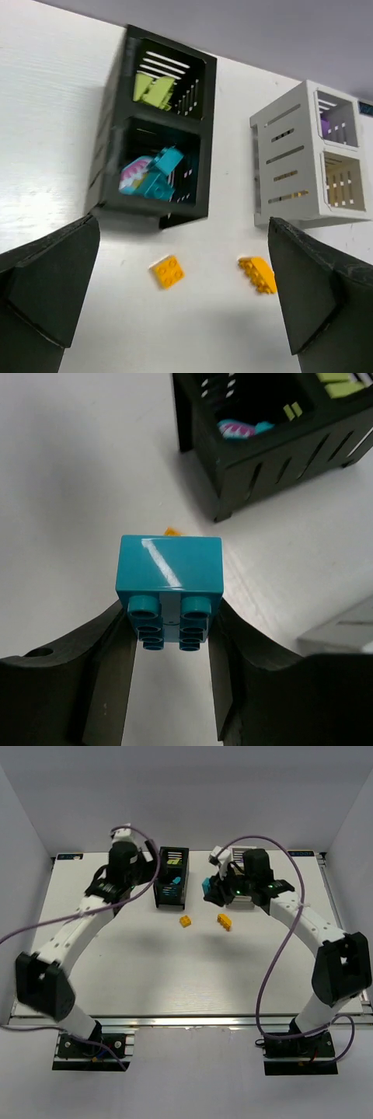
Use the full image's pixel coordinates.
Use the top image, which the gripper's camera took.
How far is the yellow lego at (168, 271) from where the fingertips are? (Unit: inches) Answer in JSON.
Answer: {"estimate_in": 10.1}
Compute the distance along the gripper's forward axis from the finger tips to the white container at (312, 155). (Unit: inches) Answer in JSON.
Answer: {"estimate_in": 8.0}
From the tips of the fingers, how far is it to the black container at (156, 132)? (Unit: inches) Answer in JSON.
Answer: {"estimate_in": 7.5}
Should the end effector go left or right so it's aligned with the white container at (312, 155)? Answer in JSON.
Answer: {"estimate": "right"}
